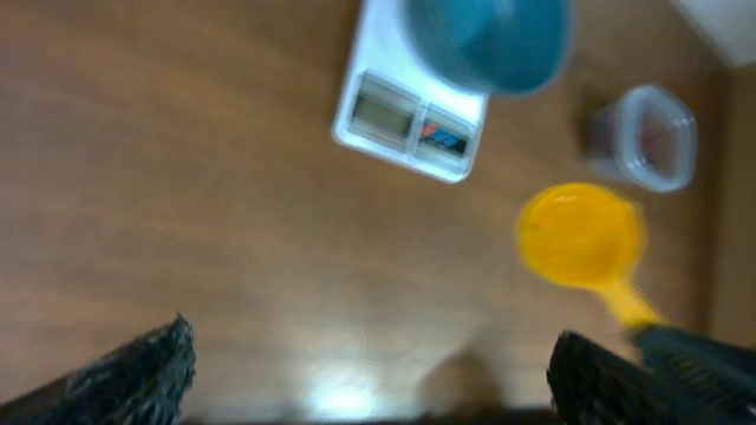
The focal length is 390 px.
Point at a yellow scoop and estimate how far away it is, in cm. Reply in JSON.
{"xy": [581, 229], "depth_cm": 23.8}
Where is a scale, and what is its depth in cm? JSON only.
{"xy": [410, 118], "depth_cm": 36.7}
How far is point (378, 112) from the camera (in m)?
0.349
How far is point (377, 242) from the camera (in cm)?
37.1
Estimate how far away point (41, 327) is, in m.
0.244
